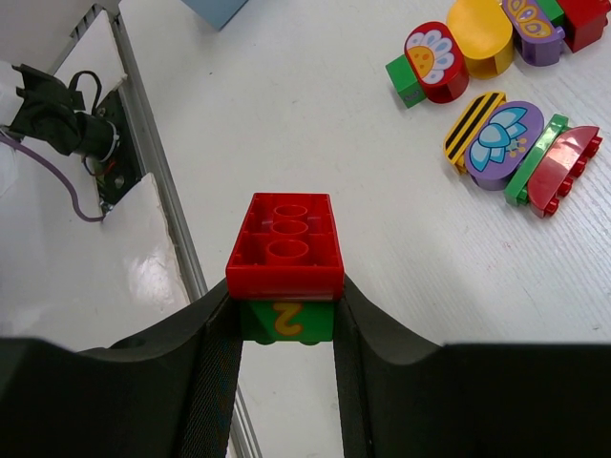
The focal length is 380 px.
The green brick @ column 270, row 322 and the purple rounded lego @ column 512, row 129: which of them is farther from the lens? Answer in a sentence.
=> Depth comparison of the green brick @ column 270, row 322 and the purple rounded lego @ column 512, row 129: the farther is the purple rounded lego.
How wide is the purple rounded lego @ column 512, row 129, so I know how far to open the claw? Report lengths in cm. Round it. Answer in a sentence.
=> The real-world width of the purple rounded lego @ column 512, row 129 is close to 4 cm.
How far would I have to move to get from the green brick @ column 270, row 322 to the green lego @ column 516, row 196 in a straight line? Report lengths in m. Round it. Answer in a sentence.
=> The segment joining the green brick @ column 270, row 322 and the green lego @ column 516, row 196 has a length of 0.22 m.
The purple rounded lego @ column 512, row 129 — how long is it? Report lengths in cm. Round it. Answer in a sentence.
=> Measured end to end, the purple rounded lego @ column 512, row 129 is approximately 7 cm.
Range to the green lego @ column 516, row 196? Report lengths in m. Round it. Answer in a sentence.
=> The green lego @ column 516, row 196 lies at roughly 0.26 m from the camera.
